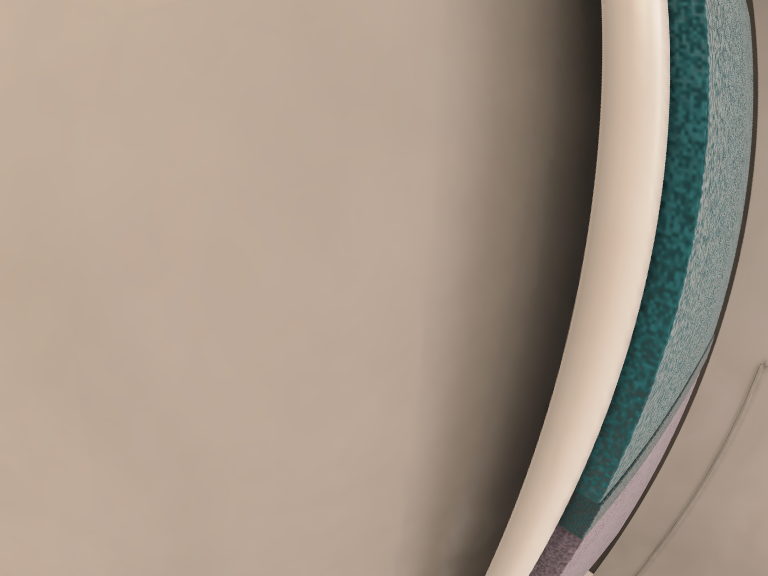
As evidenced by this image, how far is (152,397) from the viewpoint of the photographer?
176 mm

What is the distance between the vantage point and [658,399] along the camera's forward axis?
10.24 inches

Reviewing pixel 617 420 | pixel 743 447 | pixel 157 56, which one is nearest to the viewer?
pixel 157 56

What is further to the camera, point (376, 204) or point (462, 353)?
point (462, 353)

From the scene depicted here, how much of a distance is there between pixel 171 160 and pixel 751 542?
1543 millimetres

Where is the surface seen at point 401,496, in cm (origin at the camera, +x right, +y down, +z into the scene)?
(1.6, 19.2, 33.3)

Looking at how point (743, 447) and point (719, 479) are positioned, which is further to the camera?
point (719, 479)

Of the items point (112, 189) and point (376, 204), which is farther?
point (376, 204)

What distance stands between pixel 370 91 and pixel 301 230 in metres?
0.09

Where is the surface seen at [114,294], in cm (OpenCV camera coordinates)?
(-12.3, 0.3, 15.3)

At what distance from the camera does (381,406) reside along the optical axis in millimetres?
278

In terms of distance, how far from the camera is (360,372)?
0.26 meters

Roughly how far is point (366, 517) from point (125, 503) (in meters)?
0.21

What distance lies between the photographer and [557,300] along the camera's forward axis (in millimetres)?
392

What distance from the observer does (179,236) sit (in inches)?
6.49

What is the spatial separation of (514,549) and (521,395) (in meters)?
0.17

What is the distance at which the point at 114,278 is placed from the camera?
151 millimetres

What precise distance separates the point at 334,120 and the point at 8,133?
15.9 cm

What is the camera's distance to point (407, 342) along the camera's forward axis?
0.896 ft

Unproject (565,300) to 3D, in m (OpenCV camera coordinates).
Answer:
(0.198, 0.014, 0.404)

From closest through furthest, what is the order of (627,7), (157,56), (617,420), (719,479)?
(157,56), (627,7), (617,420), (719,479)

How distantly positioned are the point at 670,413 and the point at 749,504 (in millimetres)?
934

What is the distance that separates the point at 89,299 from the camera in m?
0.15
